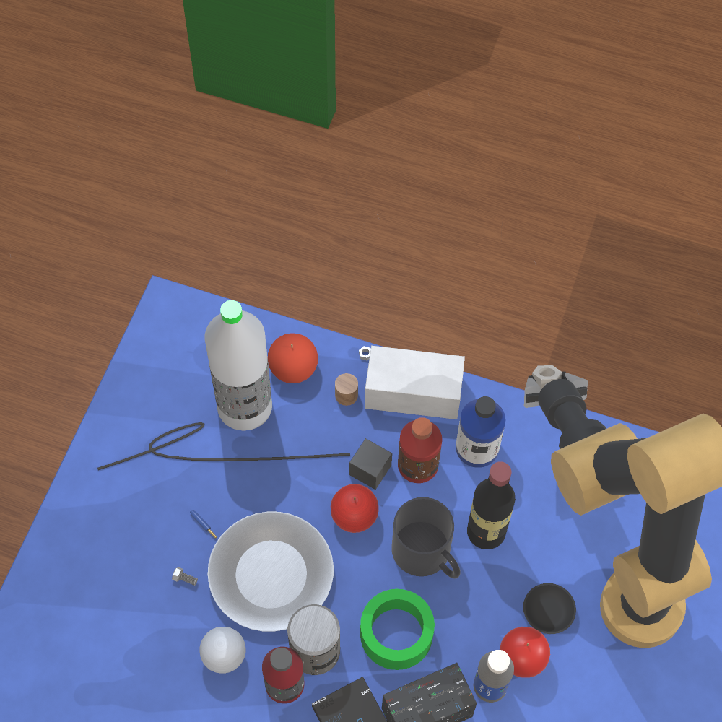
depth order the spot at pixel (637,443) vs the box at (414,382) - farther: the box at (414,382)
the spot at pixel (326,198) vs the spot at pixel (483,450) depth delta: 1.2 meters
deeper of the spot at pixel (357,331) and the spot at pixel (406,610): the spot at pixel (357,331)
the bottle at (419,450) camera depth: 2.2 meters
